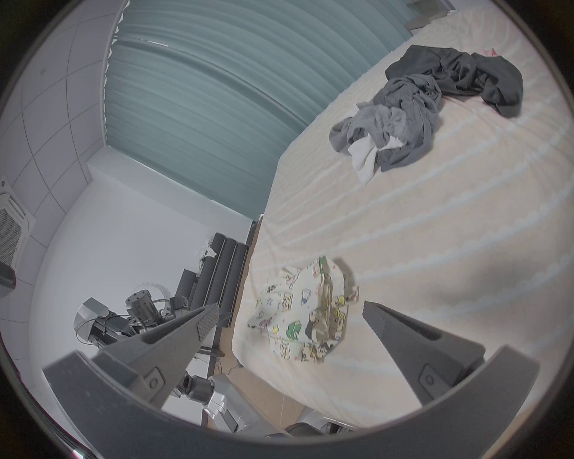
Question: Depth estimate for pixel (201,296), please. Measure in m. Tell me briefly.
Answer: Relative to the camera, pixel (201,296) sits at a depth of 1.677 metres.

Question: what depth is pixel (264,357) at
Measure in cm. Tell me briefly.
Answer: Pixel (264,357) sits 36.6 centimetres from the camera.

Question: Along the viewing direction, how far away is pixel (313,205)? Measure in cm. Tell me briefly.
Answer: Measured from the camera, pixel (313,205) is 52.3 centimetres away.

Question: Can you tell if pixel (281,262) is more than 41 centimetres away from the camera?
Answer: yep

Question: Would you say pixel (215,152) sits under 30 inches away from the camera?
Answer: nope

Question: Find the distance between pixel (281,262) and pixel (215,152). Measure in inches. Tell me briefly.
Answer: The actual distance between pixel (281,262) and pixel (215,152) is close to 65.9 inches.

